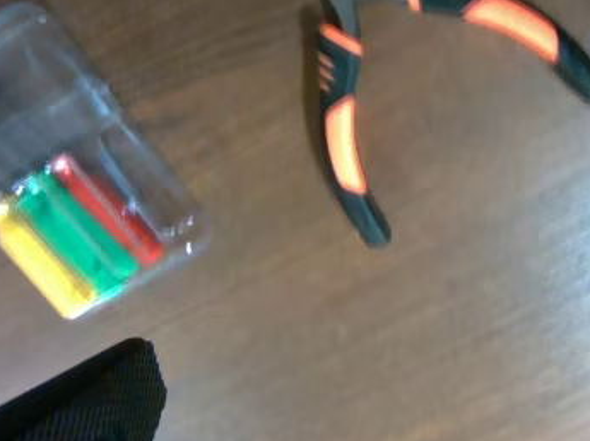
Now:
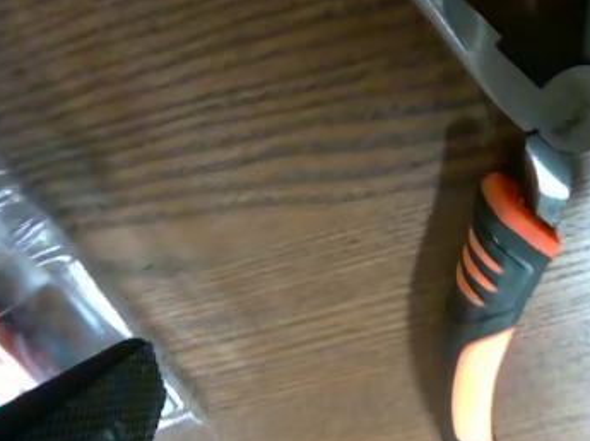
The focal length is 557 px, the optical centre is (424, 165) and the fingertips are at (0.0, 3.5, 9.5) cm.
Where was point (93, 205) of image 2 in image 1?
[130, 87]
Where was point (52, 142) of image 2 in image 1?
[107, 54]
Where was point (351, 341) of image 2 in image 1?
[280, 155]
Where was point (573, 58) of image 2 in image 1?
out of view
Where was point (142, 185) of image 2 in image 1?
[154, 70]
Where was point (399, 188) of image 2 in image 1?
[283, 48]
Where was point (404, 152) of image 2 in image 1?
[281, 27]
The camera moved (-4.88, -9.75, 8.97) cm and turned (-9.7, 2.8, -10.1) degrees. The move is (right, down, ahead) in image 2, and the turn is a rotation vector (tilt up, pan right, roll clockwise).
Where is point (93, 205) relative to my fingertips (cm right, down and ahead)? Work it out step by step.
Match in image 1: (130, 87)
Lens distortion: small
Corrected for the turn = (130, 87) rotated by (9.7, -2.8, 10.1) degrees = (107, -74)
Disparity in y = -74 - 205 = -279 px
Pixels from centre = -74 - 165 = -239 px
Depth = (focal length · move down - pixels from centre · move ahead) / disparity = (557 · (-9.75) - (-239) · 8.97) / (-279) = (-5430.75 - (-2143.83)) / (-279) = -3286.92 / (-279) = 11.8 cm
Right of the camera = (x - centre x) · depth / focal length = (93 - 424) · 11.8 / 557 = -7.0 cm
Down from the camera = (y - centre y) · depth / focal length = (205 - 165) · 11.8 / 557 = 0.8 cm
Offset = (right, down, depth) - fingertips = (-7.0, 0.8, 11.8) - (0.0, 3.5, 9.5) = (-7.0, -2.7, 2.3) cm
Between the fingers? no
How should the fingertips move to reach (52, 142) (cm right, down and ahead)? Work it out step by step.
Match in image 1: (107, 54)
Lens distortion: small
Corrected for the turn = (107, 54) rotated by (9.7, -2.8, 10.1) degrees = (85, -116)
Disparity in y = -116 - 142 = -258 px
Pixels from centre = -116 - 165 = -281 px
Depth = (focal length · move down - pixels from centre · move ahead) / disparity = (557 · (-9.75) - (-281) · 8.97) / (-258) = (-5430.75 - (-2520.57)) / (-258) = -2910.18 / (-258) = 11.3 cm
Right of the camera = (x - centre x) · depth / focal length = (52 - 424) · 11.3 / 557 = -7.5 cm
Down from the camera = (y - centre y) · depth / focal length = (142 - 165) · 11.3 / 557 = -0.5 cm
Offset = (right, down, depth) - fingertips = (-7.5, -0.5, 11.3) - (0.0, 3.5, 9.5) = (-7.5, -4.0, 1.8) cm
Between the fingers? no
